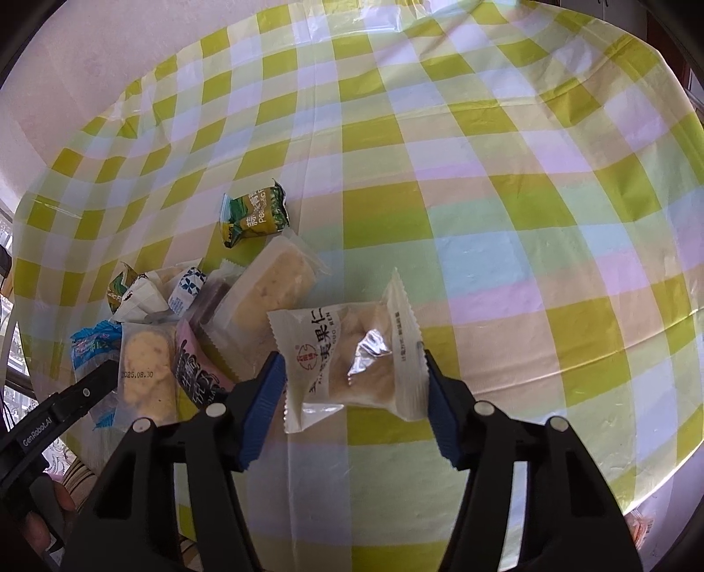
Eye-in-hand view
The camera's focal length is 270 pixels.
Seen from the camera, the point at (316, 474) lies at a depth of 11.0 centimetres.
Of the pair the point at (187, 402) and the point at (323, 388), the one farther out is the point at (187, 402).
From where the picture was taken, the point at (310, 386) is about 11.2 centimetres away.
